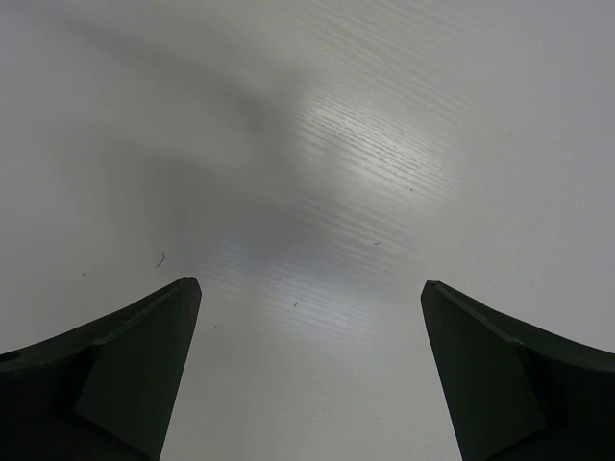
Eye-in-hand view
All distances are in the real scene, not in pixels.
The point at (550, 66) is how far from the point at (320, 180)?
I'd say 0.150m.
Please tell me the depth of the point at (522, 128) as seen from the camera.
That's 0.228m.
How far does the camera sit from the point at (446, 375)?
It's roughly 0.123m from the lens.
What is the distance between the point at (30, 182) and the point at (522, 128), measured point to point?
Roughly 0.292m.
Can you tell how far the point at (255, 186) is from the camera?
It's about 0.226m away.
